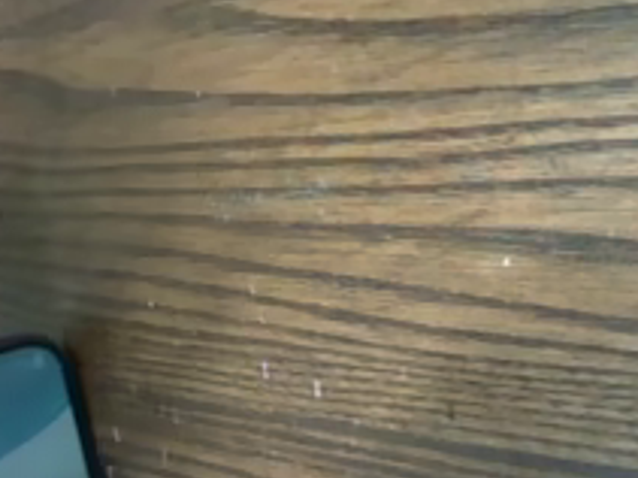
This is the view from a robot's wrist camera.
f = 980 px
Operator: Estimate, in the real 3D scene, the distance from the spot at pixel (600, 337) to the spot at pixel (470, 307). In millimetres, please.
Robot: 22
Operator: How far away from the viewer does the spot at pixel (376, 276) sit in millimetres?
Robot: 160
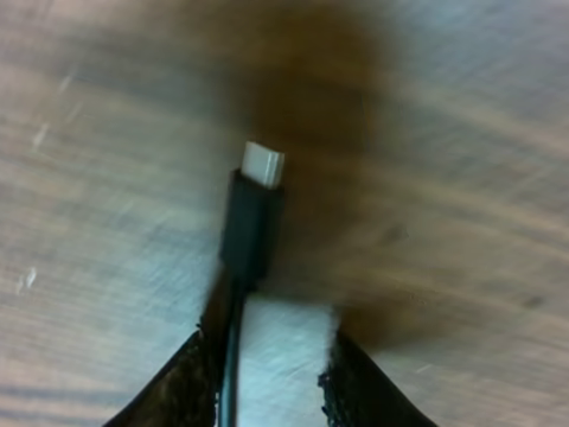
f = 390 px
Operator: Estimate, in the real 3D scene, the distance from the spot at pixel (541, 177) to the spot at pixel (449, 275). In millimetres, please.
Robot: 28
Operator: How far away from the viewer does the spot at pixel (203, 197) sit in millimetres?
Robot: 83
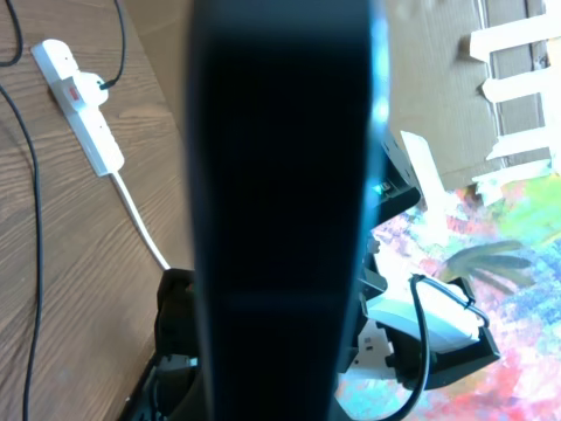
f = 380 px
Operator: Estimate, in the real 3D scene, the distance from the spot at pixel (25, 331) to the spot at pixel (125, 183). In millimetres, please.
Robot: 321
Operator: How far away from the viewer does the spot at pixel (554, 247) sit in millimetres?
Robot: 1037
